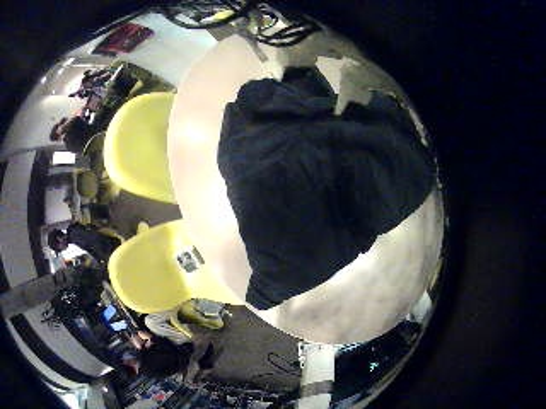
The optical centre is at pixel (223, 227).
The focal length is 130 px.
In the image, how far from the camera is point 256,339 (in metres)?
1.124

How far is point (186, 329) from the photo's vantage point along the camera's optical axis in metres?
0.973

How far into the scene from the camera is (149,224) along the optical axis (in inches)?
63.35

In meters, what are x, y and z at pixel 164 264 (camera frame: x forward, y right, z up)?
(0.694, -0.337, -0.225)

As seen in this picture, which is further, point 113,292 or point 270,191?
point 113,292

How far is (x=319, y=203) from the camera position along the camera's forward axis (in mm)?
107

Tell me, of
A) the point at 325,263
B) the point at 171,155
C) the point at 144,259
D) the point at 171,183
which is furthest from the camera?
the point at 144,259

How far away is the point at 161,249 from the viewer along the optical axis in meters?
0.674

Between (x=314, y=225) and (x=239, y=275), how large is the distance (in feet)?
0.502

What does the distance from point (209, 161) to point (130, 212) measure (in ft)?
7.132

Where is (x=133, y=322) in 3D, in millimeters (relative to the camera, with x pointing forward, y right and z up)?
(862, -837, -917)

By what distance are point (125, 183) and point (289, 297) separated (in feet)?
1.503

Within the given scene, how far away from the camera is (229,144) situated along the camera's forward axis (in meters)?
0.136

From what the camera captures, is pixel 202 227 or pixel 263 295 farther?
pixel 202 227

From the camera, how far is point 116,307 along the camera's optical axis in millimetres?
976

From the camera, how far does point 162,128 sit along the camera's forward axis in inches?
14.25

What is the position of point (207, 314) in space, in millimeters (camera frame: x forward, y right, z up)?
(1190, -158, -937)

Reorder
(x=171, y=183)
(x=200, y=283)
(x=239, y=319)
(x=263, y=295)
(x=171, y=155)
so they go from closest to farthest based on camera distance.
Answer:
1. (x=263, y=295)
2. (x=171, y=155)
3. (x=171, y=183)
4. (x=200, y=283)
5. (x=239, y=319)

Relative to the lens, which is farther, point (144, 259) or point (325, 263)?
point (144, 259)

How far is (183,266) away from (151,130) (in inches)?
26.98

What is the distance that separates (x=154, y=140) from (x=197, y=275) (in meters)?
0.683

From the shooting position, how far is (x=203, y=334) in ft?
3.158

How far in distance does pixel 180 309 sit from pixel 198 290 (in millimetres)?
781
